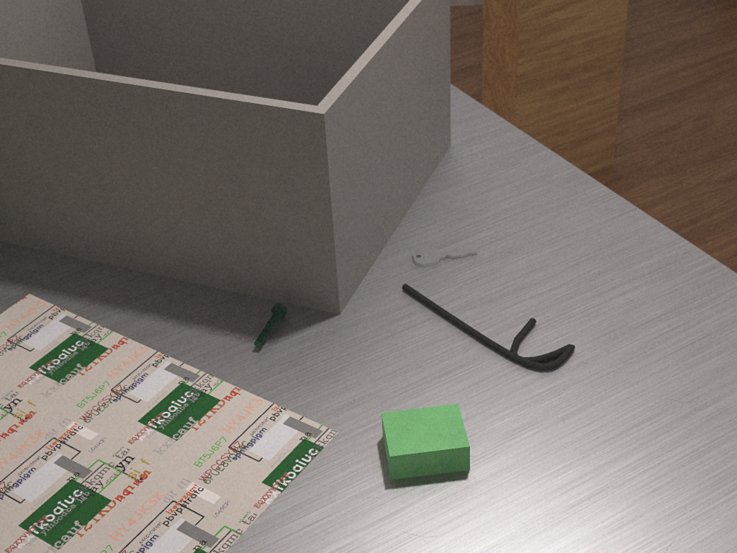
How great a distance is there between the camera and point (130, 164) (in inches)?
33.45

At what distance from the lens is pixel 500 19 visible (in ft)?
7.64

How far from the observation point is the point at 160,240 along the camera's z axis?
885mm

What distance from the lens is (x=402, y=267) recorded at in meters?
0.90

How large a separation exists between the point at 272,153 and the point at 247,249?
94mm

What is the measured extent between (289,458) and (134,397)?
128mm

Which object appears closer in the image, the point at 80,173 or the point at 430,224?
the point at 80,173

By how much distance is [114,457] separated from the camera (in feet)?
2.46

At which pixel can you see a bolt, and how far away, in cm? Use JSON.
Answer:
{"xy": [276, 315], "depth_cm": 84.8}

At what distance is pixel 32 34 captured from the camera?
3.417 ft

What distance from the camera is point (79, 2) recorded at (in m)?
1.10

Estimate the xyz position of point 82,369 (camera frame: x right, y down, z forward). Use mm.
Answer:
(-206, 66, 821)

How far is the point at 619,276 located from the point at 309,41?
0.36m

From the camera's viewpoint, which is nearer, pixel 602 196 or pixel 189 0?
pixel 602 196

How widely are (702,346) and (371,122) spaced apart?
28.8 cm

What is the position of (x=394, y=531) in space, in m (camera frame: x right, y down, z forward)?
(0.016, 0.154, 0.688)

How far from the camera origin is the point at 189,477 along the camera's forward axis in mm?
731

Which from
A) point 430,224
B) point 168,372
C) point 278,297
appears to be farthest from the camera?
point 430,224
